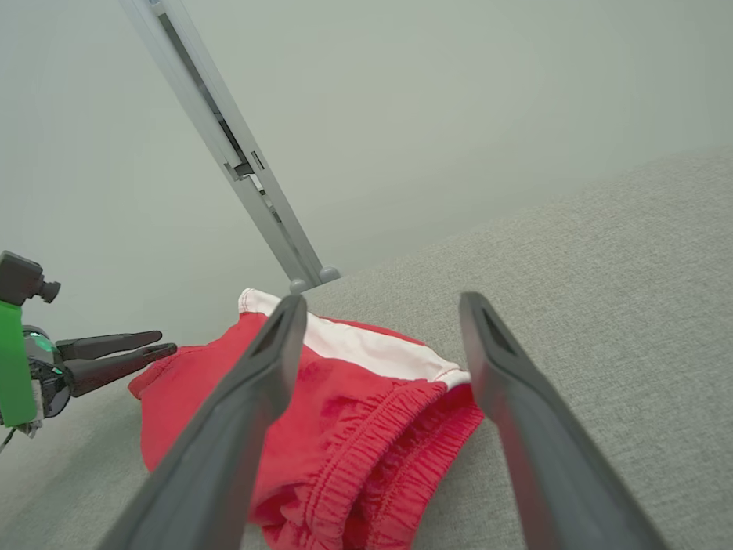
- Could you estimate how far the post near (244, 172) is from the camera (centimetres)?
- 70.3 centimetres
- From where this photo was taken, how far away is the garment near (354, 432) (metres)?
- 0.160 metres
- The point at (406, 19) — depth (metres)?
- 0.591 metres
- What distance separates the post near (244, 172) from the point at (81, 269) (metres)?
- 0.403 metres
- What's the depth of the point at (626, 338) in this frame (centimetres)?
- 21.9 centimetres
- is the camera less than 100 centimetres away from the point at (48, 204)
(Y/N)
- Y
